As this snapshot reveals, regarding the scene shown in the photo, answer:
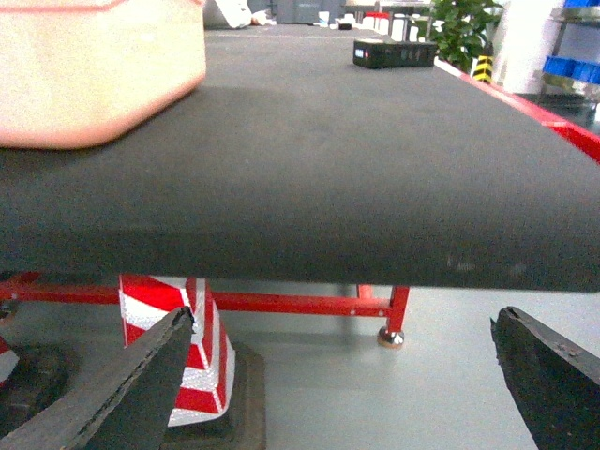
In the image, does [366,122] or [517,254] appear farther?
[366,122]

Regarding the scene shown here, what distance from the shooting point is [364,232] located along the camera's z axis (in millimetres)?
242

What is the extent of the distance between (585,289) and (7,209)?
0.40 m

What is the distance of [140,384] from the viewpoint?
7.7 centimetres

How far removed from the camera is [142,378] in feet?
0.26

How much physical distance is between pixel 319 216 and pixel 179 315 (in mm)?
157

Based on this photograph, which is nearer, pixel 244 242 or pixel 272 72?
pixel 244 242

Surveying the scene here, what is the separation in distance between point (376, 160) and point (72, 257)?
230 millimetres

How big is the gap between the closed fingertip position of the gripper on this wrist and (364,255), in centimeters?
14.9

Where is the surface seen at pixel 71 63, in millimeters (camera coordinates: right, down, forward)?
(-156, -114, 248)

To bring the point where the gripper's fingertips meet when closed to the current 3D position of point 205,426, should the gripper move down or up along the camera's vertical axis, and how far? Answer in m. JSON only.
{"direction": "down", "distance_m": 0.403}

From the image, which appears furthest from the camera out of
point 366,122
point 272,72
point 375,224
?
point 272,72

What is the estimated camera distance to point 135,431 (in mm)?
77

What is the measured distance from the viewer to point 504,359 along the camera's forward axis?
0.09m

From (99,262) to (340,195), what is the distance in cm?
17.6

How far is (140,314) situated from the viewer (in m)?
0.69

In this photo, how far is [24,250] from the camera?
0.26 m

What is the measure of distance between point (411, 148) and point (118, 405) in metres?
0.28

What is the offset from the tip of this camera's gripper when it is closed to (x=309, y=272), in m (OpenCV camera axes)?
(-0.007, 0.005, 0.160)

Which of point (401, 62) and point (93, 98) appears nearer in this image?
point (93, 98)

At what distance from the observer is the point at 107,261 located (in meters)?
0.26

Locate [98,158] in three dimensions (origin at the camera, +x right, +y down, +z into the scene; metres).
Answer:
(-0.159, -0.057, 0.285)

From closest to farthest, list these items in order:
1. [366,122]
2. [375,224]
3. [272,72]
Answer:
[375,224] < [366,122] < [272,72]

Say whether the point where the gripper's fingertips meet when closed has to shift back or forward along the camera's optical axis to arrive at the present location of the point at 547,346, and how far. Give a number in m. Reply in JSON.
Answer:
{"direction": "back", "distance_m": 0.021}

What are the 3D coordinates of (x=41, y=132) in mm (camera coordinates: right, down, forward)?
(-189, -72, 265)

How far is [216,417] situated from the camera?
32.13 inches

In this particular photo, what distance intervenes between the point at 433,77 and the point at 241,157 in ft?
1.48
